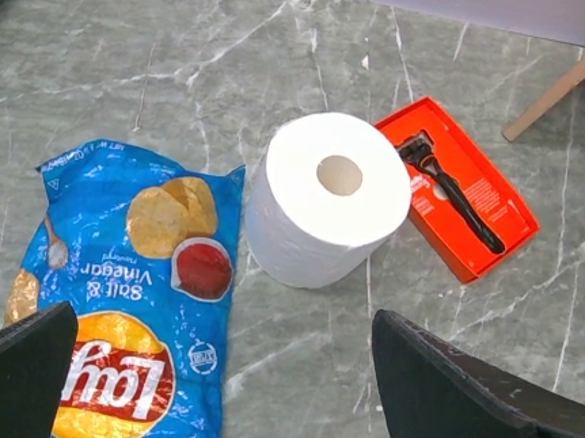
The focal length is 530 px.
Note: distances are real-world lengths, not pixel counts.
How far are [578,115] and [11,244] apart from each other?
0.607 meters

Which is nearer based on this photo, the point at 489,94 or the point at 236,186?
the point at 236,186

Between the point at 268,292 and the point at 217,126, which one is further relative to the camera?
the point at 217,126

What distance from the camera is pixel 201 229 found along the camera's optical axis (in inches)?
16.64

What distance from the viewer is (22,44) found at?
49.3 centimetres

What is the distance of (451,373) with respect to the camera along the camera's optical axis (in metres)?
0.097

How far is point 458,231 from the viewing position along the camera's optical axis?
1.682 ft

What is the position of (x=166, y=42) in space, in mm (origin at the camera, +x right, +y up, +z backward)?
(-127, 176, -534)

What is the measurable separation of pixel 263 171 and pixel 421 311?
0.659 feet

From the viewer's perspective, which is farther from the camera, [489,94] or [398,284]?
[489,94]

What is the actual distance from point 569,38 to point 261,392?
1.881 feet

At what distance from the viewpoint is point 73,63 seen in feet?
1.633

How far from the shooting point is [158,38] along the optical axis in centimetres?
53.4

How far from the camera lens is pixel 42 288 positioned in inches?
14.65

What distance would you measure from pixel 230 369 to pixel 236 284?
72 mm

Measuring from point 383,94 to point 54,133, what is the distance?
33.0cm

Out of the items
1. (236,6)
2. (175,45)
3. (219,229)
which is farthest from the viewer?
(236,6)

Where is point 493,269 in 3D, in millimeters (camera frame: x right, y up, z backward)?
(189, -48, -519)

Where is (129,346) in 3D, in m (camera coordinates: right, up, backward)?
(-0.117, -0.091, -0.367)

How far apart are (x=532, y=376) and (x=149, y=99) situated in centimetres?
43.1

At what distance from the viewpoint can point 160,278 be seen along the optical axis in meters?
0.395

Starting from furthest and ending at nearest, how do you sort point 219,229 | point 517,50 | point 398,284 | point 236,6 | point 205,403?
point 517,50, point 236,6, point 398,284, point 219,229, point 205,403

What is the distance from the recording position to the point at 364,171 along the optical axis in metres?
0.402
